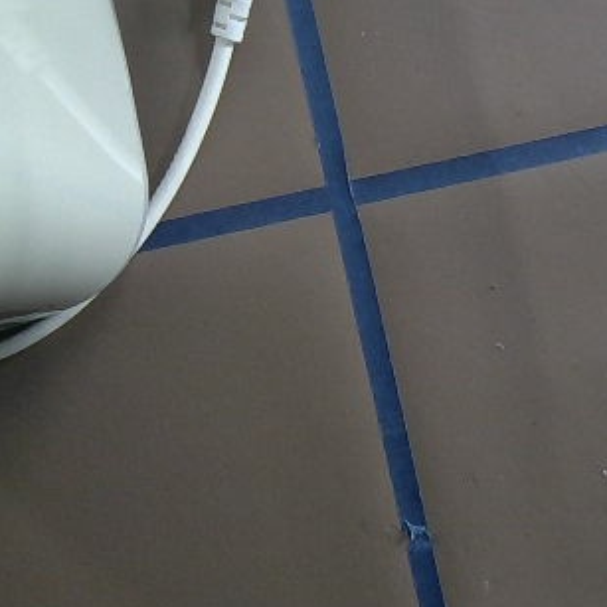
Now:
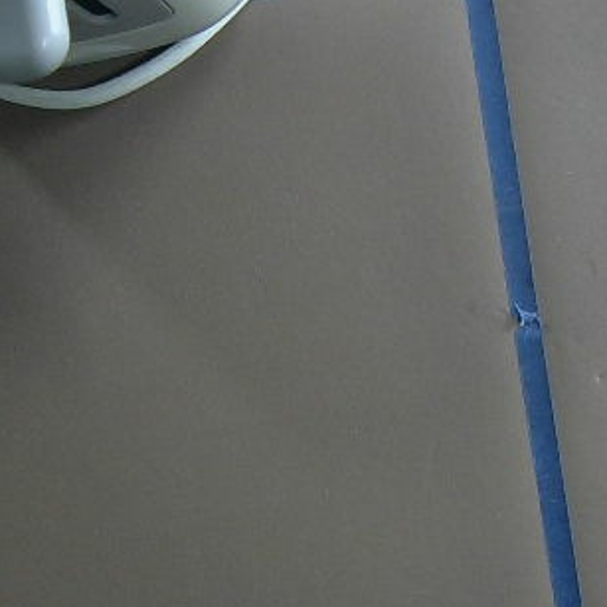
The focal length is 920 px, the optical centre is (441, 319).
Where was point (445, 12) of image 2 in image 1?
[321, 253]
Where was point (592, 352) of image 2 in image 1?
[480, 560]
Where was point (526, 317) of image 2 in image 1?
[416, 531]
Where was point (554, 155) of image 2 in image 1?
[432, 379]
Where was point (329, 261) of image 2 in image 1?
[226, 492]
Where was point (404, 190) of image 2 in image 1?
[293, 421]
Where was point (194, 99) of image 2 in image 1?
[88, 348]
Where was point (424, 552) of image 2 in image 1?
out of view
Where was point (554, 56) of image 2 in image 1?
[425, 287]
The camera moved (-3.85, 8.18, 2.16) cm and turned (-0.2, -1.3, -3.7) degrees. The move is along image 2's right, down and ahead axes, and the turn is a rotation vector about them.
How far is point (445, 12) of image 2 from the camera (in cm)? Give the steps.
Same point in image 1: (321, 253)
Lens distortion: small
Corrected for the turn = (321, 253) rotated by (0.2, 1.3, 3.7) degrees = (347, 243)
Shift in y = 243 - 12 = 231 px
Pixels from centre = 243 - 319 = -76 px
Depth = (focal length · move down - pixels from centre · move ahead) / shift = (920 · 8.18 - (-76) · 2.16) / 231 = (7525.6 - (-164.16)) / 231 = 7689.76 / 231 = 33.3 cm
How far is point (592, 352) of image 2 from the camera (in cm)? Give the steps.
Same point in image 1: (480, 560)
Lens distortion: small
Corrected for the turn = (480, 560) rotated by (0.2, 1.3, 3.7) degrees = (485, 560)
Shift in y = 560 - 352 = 208 px
Pixels from centre = 560 - 319 = 241 px
Depth = (focal length · move down - pixels from centre · move ahead) / shift = (920 · 8.18 - 241 · 2.16) / 208 = (7525.6 - 520.56) / 208 = 7005.04 / 208 = 33.7 cm
